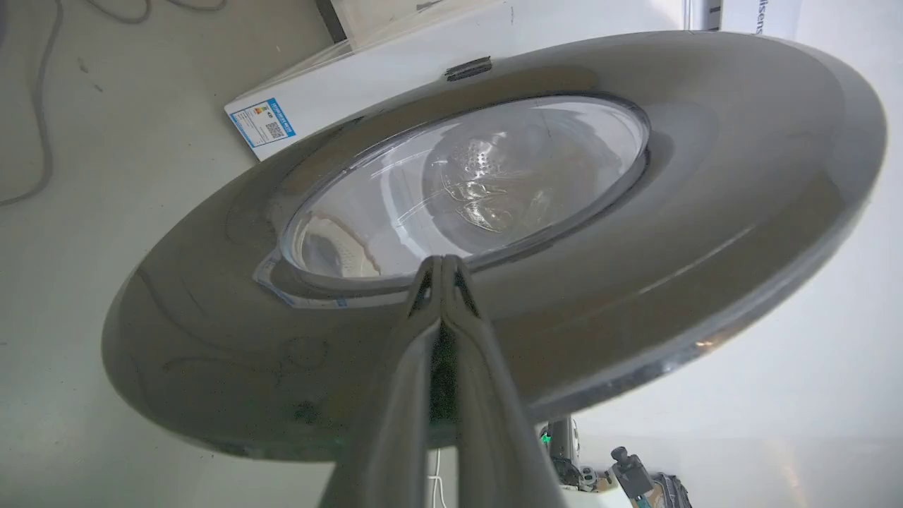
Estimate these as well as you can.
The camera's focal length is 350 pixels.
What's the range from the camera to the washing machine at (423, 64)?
19.0 inches.
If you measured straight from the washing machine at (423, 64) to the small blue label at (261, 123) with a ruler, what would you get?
13.2 inches.
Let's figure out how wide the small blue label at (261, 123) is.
2.7 inches.
